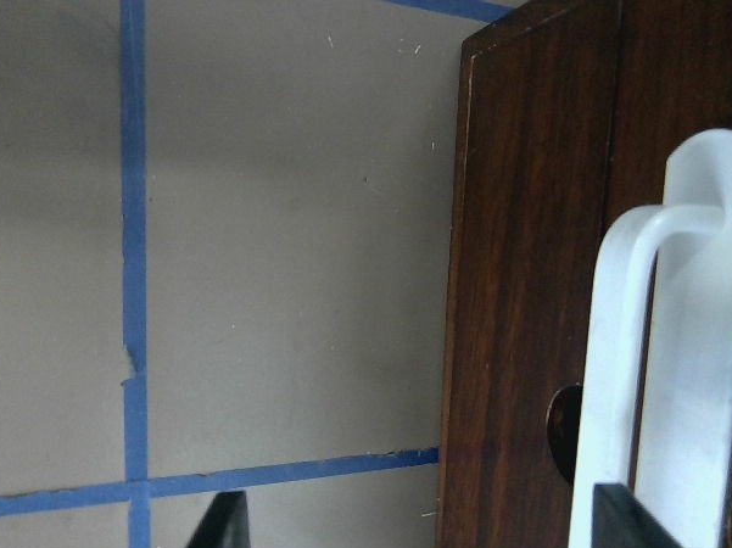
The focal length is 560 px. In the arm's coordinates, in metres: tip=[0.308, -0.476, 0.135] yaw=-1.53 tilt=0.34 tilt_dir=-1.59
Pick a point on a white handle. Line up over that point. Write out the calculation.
White handle: pixel (703, 231)
Spot straight below the gripper: (305, 377)
Offset right in the image ≈ 0.076 m
Offset up in the image ≈ 0.075 m
Image right, in the arm's axes = (cos(yaw), sin(yaw)) = (cos(-1.53), sin(-1.53)) = (0.041, -0.999)
Image up, in the arm's axes = (-sin(yaw), cos(yaw)) = (0.999, 0.041)
Move = offset right × image right + offset up × image up = 0.076 × (0.041, -0.999) + 0.075 × (0.999, 0.041) = (0.078, -0.073) m
Goal = tip + move = (0.308, -0.476) + (0.078, -0.073) = (0.386, -0.549) m
Length of the move = √(0.078² + (-0.073)²) = 0.107 m
Lined up before moving (within 0.02 m)? 0.107 ≥ 0.02, so no
